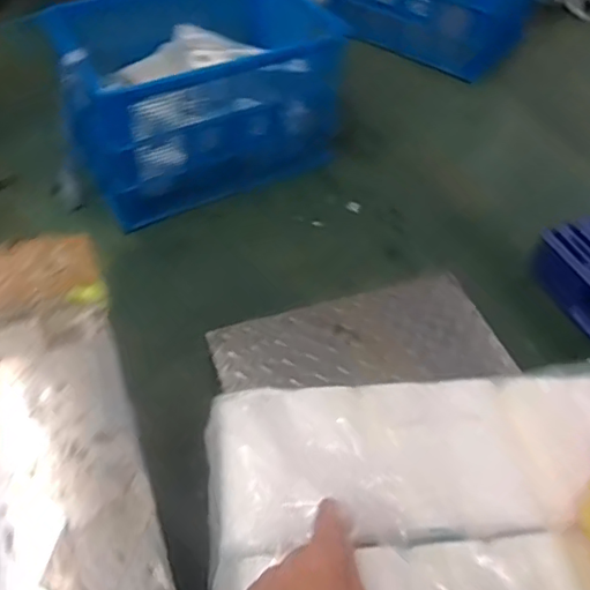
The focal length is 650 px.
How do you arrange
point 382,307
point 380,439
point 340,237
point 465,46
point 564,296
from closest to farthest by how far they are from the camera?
point 380,439, point 382,307, point 564,296, point 340,237, point 465,46

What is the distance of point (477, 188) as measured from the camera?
7.447 feet

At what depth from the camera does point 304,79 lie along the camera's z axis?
2075 millimetres

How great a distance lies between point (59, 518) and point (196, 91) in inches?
57.81

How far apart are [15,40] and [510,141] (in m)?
1.748

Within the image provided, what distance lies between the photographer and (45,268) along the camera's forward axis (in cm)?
84.5

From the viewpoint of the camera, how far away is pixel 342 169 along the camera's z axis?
211.5cm

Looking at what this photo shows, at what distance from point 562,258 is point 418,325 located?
2.539 feet

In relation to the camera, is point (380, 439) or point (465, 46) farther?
point (465, 46)

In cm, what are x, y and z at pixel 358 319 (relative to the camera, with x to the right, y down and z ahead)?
(11.4, 4.0, 119.8)

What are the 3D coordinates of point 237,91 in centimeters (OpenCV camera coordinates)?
(-17.8, -62.6, 193.1)

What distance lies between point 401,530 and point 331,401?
120 mm

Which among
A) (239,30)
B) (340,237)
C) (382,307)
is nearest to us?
(382,307)

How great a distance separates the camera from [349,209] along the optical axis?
201.6 centimetres

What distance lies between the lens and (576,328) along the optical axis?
1706 mm

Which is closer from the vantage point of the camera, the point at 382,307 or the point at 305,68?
the point at 382,307

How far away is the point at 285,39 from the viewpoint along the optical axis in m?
2.190

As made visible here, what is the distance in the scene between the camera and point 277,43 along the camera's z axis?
7.286ft

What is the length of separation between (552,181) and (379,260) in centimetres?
84.4

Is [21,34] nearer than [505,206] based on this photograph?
Yes

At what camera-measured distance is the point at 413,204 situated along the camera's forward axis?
213.3 centimetres

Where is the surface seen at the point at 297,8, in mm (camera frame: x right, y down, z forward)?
(9, -978, 2113)

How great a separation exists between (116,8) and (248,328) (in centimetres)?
149.1
